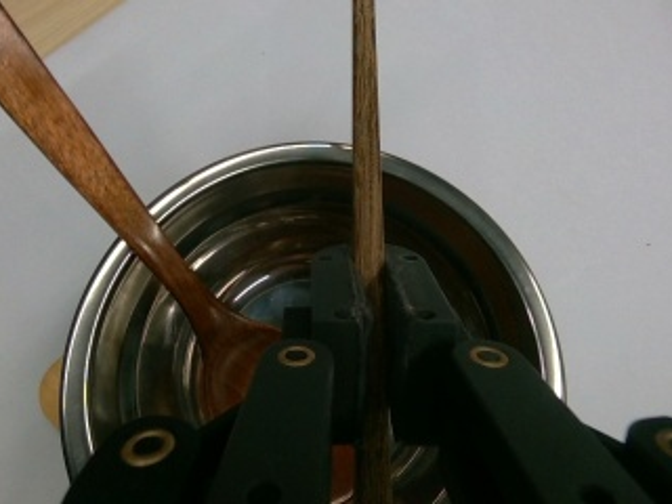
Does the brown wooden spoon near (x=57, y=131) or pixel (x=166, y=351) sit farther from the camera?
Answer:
pixel (x=166, y=351)
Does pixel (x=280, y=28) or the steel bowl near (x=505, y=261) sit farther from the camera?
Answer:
pixel (x=280, y=28)
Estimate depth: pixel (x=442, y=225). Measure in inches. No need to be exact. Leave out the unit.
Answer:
6
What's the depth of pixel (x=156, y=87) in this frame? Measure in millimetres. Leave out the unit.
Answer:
207
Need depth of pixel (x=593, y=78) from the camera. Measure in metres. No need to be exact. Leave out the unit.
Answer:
0.23
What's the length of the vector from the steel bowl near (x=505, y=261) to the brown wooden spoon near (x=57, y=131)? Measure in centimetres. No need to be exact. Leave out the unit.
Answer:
13
